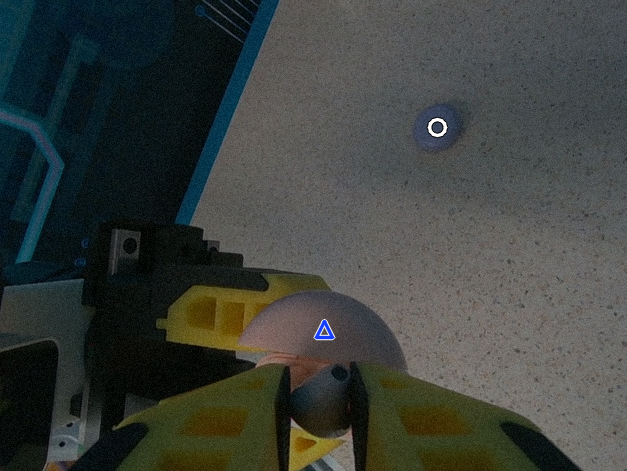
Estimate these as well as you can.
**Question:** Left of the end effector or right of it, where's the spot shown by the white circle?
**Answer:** right

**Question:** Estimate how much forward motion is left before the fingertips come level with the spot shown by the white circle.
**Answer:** about 32.6 cm

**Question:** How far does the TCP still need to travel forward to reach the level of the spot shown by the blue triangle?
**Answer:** about 2.1 cm

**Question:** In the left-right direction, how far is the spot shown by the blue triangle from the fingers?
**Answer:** right: 0.1 cm

